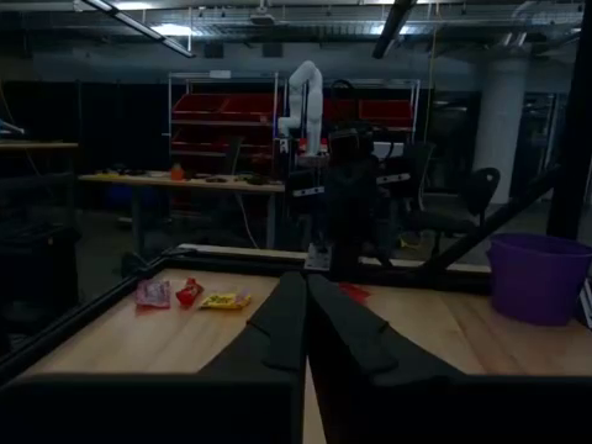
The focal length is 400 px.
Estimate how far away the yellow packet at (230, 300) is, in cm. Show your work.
Real size ≈ 7.5 cm
Opposite edges: (202, 300), (249, 300)
Size in the image = 249 − 202 = 47 px
Distance from the camera = focal length × real size / size in the image = 400 × 7.5 / 47 = 63.8 cm
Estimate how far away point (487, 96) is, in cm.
486.2
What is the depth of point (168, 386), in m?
0.035
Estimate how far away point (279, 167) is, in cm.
317.4
